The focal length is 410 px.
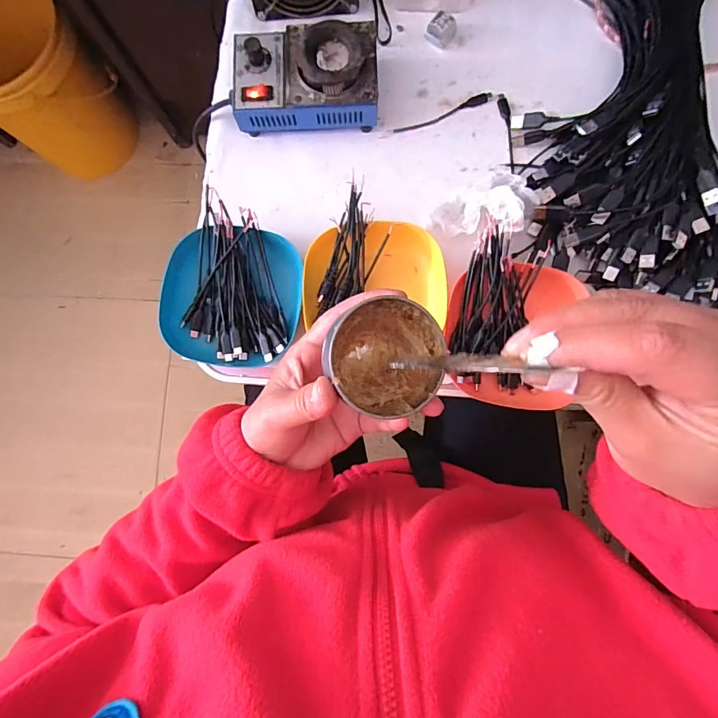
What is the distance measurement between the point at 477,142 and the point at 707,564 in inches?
16.80

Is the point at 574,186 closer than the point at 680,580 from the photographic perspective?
No

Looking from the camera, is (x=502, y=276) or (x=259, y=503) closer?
(x=259, y=503)

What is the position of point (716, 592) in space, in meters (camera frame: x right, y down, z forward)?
(0.158, 0.103, 0.185)

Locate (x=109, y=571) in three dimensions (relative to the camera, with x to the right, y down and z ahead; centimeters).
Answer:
(-17.2, 14.7, 28.4)

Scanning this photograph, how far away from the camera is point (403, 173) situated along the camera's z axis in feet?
1.481

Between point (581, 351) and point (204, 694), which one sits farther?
point (204, 694)

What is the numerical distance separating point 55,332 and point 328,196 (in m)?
0.890

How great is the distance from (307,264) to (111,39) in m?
0.708

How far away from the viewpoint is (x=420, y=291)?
43.4 cm

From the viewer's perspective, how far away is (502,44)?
473mm

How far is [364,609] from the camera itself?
215mm

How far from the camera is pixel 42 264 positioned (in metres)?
1.019

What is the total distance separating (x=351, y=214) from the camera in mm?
411

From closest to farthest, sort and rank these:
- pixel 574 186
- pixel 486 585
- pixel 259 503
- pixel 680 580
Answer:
pixel 680 580
pixel 486 585
pixel 259 503
pixel 574 186

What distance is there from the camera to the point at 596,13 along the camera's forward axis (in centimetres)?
46.3

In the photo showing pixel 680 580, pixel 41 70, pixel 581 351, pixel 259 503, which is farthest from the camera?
pixel 41 70

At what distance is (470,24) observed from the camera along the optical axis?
47.7 cm

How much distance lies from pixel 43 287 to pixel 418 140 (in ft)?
3.280

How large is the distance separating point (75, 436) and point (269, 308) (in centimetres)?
83.0

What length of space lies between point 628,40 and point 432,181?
24.4cm

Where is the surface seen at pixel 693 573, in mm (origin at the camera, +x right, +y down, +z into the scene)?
(153, 98, 190)

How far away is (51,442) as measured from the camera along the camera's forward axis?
0.979m
